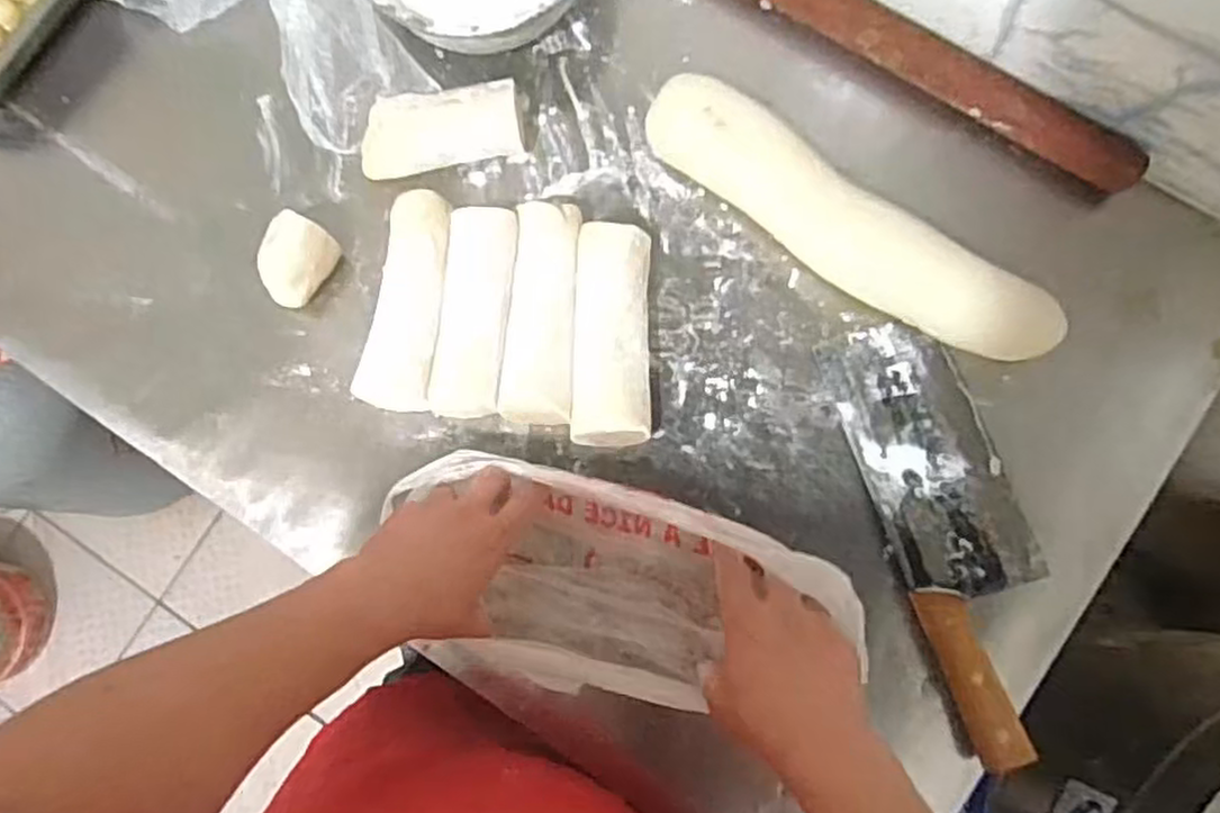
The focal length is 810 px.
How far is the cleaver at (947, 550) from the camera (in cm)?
56.7
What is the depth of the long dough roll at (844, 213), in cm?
58.7
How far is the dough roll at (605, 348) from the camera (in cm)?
60.4
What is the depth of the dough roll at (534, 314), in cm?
61.4
